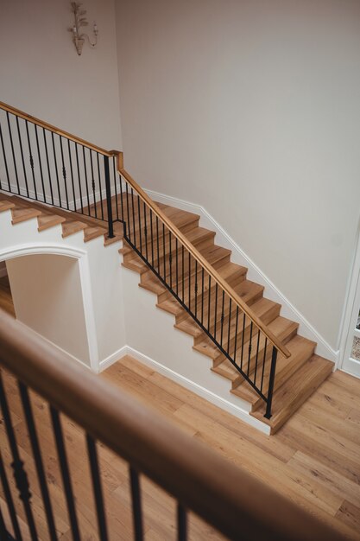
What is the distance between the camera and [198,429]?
201 inches

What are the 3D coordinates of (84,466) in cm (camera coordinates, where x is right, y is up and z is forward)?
(-91, -186, 450)

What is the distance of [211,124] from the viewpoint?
6.08m

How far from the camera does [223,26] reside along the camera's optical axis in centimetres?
551

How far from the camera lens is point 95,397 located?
28.6 inches

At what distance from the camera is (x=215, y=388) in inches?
211

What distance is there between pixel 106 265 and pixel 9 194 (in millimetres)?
1644

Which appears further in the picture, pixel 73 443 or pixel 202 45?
pixel 202 45

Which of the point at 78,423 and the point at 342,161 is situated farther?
the point at 342,161

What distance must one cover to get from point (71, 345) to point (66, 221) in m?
1.76

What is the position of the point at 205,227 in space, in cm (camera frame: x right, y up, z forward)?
(35, 60, 669)

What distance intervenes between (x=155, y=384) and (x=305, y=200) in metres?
2.81

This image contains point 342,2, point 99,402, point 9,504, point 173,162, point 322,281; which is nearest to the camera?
point 99,402

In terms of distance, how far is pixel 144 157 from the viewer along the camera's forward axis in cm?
708

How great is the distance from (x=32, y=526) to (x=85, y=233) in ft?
13.6

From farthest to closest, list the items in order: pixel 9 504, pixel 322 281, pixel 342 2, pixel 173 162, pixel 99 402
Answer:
pixel 173 162 → pixel 322 281 → pixel 342 2 → pixel 9 504 → pixel 99 402

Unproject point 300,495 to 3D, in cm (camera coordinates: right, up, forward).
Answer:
(111, -207, 436)

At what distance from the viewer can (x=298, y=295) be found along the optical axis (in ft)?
19.6

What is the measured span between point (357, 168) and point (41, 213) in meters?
3.36

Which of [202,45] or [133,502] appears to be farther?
[202,45]

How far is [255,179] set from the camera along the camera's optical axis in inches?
231

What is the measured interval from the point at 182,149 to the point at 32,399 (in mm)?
3764

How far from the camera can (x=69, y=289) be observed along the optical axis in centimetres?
569
